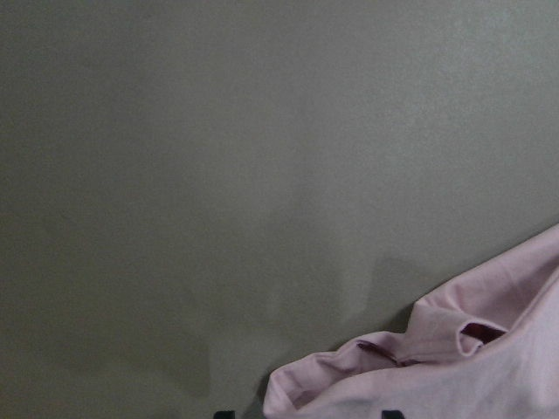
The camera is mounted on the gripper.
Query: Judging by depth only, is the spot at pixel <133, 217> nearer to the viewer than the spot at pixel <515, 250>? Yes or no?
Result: Yes.
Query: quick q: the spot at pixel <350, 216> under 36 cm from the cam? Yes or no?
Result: Yes.
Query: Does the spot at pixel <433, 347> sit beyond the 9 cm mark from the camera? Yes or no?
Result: Yes.
